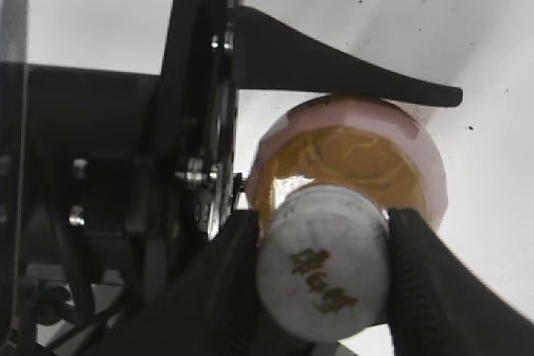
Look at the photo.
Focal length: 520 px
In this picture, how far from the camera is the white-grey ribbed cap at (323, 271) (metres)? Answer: 0.104 m.
